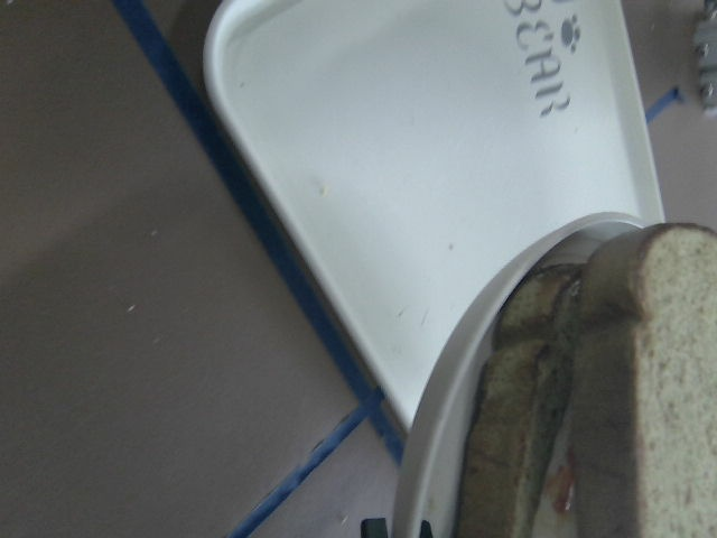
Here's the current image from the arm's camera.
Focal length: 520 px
pixel <624, 68> observed depth: 35.2 centimeters.
pixel <204, 274> depth (from camera): 22.2 centimeters.
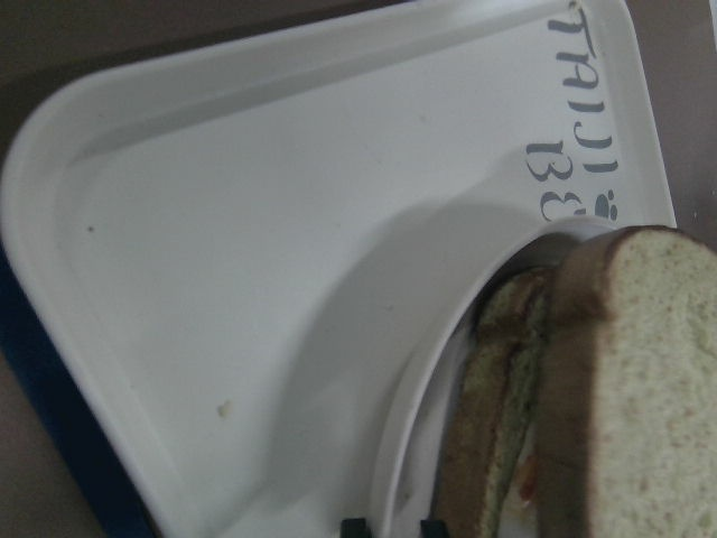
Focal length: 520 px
pixel <469, 398> observed depth: 17.5 centimeters.
pixel <426, 434> depth (from camera): 17.4 centimeters.
